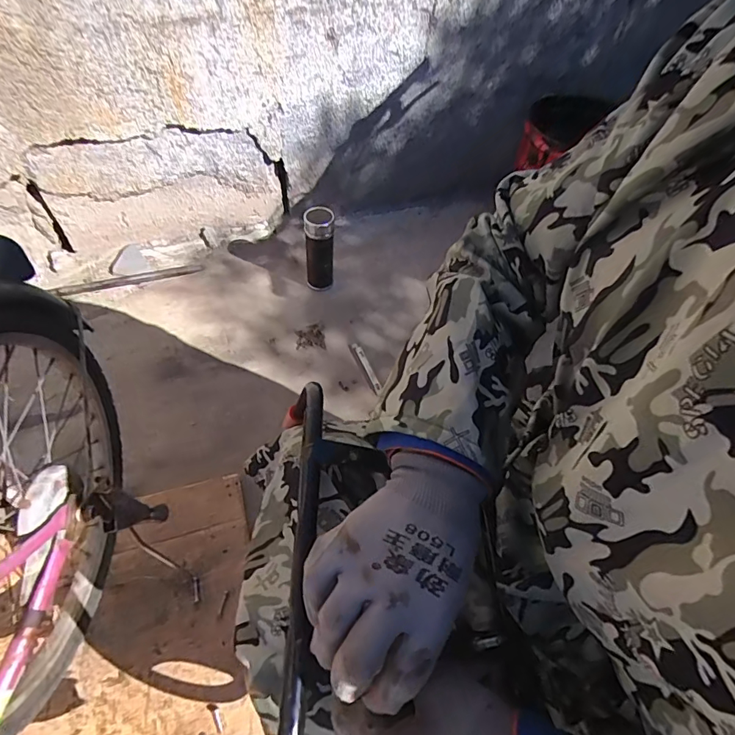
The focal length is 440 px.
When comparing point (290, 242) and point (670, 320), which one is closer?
point (670, 320)

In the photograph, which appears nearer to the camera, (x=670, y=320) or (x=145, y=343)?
(x=670, y=320)

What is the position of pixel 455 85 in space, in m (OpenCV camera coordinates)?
(0.238, -0.767, 1.208)

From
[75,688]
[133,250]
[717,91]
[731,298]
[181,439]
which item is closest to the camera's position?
[731,298]

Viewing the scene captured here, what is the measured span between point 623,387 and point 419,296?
988 mm

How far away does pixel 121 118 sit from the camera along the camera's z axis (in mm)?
984

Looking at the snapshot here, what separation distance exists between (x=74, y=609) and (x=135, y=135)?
0.966 meters

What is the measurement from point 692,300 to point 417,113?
4.024ft

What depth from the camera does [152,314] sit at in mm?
1102

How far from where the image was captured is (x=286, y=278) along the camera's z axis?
1.210 metres

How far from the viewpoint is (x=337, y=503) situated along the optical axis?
1.309 feet

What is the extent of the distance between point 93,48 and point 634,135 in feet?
3.435

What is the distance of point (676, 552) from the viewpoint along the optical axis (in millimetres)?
199

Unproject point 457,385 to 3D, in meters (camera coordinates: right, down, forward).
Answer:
(0.066, 0.013, 0.325)

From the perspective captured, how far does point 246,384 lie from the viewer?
102.0cm

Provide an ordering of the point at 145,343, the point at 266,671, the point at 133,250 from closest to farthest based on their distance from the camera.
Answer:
the point at 266,671 → the point at 145,343 → the point at 133,250

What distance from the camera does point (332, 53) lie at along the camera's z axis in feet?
3.464

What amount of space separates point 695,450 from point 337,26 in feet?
3.920

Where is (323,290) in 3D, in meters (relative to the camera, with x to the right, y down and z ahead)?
(-0.117, -0.206, 1.188)

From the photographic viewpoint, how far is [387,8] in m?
1.033

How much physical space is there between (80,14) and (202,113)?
266 millimetres

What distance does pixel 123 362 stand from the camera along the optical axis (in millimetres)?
1009

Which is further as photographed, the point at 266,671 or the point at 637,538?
the point at 266,671
